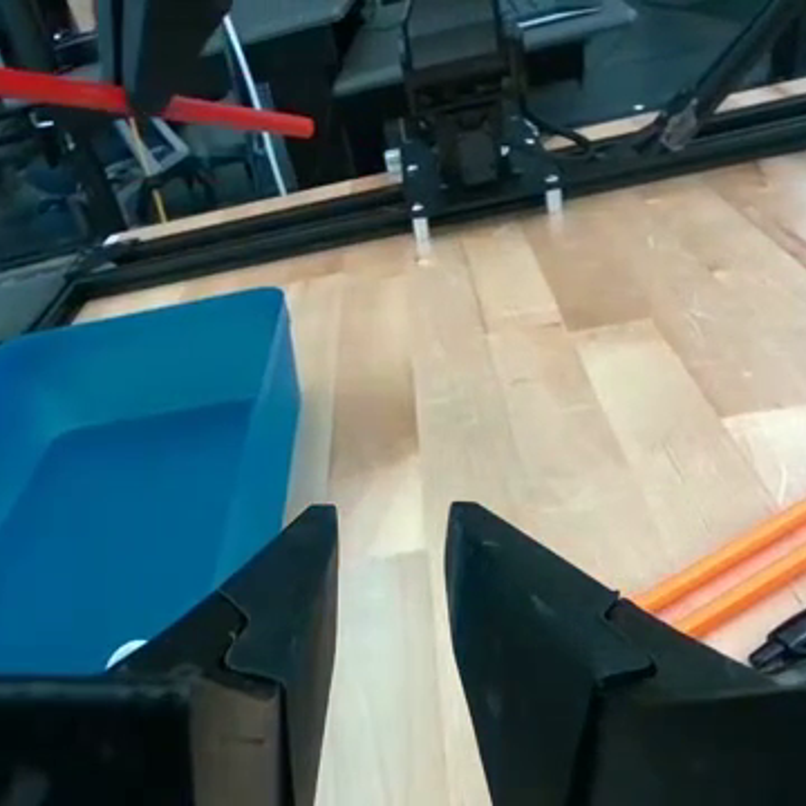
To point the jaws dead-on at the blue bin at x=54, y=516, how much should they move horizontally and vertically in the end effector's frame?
16.1 cm to the left, then 13.4 cm down
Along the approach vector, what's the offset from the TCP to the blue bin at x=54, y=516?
25.5 cm
